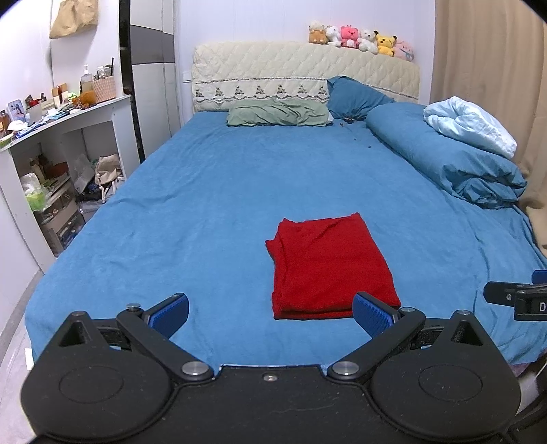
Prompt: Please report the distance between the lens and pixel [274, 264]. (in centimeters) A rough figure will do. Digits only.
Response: 50

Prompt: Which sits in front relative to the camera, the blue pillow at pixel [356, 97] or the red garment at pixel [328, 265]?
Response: red garment

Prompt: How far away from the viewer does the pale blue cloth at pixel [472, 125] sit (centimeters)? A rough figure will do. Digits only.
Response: 69

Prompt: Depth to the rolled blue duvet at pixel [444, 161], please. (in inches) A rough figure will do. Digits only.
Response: 29

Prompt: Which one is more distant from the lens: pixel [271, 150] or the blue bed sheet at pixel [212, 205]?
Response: pixel [271, 150]

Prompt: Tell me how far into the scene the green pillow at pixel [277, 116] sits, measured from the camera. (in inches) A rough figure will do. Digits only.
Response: 55

